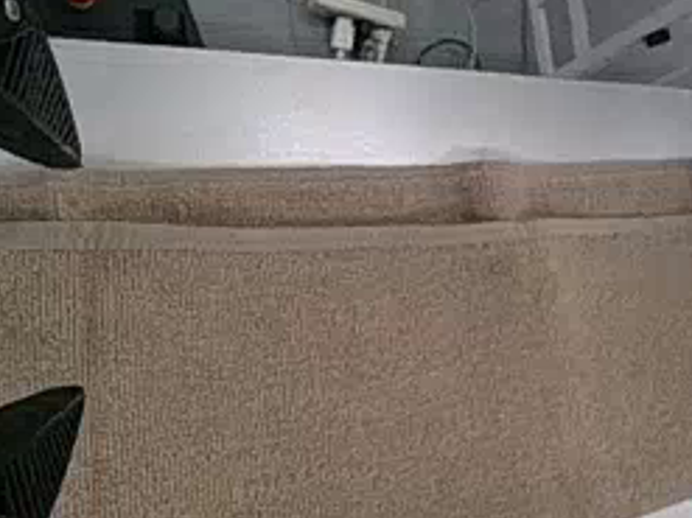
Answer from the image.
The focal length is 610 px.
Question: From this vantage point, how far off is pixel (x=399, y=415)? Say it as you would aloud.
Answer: Two hundred fifty-nine millimetres.

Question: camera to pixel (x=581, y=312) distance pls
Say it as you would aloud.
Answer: Three hundred eleven millimetres.

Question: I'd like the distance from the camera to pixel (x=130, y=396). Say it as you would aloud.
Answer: Two hundred fifteen millimetres.

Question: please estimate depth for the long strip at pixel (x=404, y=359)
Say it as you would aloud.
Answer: Two hundred sixty-six millimetres.

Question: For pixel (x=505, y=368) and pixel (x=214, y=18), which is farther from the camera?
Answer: Pixel (x=214, y=18).

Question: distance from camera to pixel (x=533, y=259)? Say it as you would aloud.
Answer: Three hundred five millimetres.

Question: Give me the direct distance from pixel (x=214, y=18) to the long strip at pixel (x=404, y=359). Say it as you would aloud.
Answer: One thousand thirty-four millimetres.

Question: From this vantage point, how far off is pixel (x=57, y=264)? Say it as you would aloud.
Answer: Two hundred ten millimetres.

